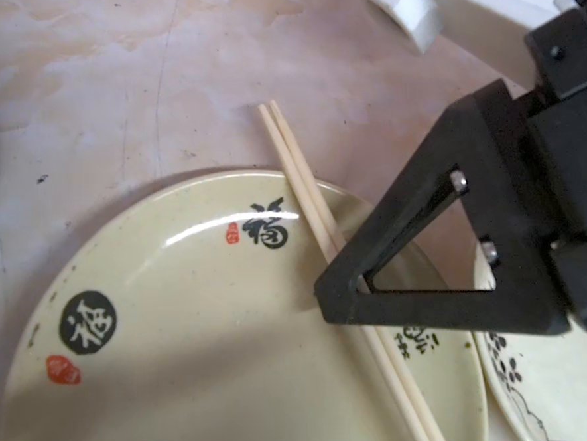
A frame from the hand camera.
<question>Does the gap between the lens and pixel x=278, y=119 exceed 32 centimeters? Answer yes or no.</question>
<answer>No</answer>
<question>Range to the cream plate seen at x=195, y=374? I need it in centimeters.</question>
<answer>Its depth is about 15.4 centimeters.</answer>
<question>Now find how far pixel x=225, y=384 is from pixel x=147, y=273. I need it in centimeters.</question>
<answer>Roughly 4.4 centimeters.</answer>
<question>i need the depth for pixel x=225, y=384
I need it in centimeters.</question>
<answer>Looks like 15.5 centimeters.</answer>
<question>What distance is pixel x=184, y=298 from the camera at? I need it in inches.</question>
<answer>Looks like 6.4 inches.</answer>
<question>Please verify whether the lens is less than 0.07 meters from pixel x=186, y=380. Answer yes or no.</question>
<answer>No</answer>
